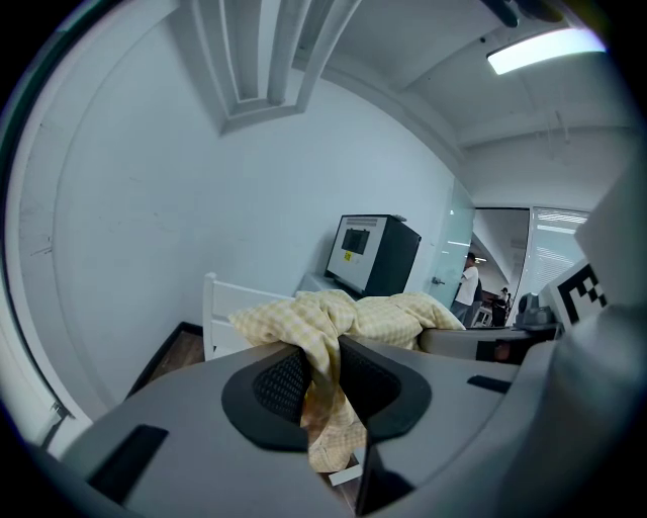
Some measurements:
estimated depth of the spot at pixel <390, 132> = 1210 mm
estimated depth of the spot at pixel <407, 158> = 1318 mm
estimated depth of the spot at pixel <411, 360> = 66 mm
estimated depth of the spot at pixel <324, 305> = 108 mm
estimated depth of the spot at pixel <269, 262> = 1106 mm
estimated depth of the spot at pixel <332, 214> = 1185 mm
